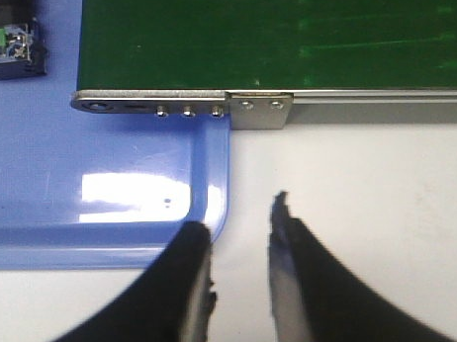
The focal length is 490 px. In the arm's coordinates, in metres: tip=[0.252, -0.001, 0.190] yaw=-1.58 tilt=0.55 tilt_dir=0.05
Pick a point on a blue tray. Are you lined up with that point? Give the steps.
Blue tray: at (37, 183)
Where the gripper would land: (241, 254)
Error right in the picture ≈ -0.125 m
Error up in the picture ≈ 0.040 m
Picture right, in the arm's axes = (cos(yaw), sin(yaw)) = (cos(-1.58), sin(-1.58)) = (-0.009, -1.000)
Picture up, in the arm's axes = (-sin(yaw), cos(yaw)) = (1.000, -0.009)
Move = error right · picture right + error up · picture up = -0.125 · (-0.009, -1.000) + 0.040 · (1.000, -0.009) = (0.041, 0.125) m
New position = tip + move = (0.252, -0.001) + (0.041, 0.125) = (0.293, 0.124) m
Length of the move = √(0.041² + 0.125²) = 0.132 m
Lined up (within 0.02 m)? 0.132 ≥ 0.02, so no
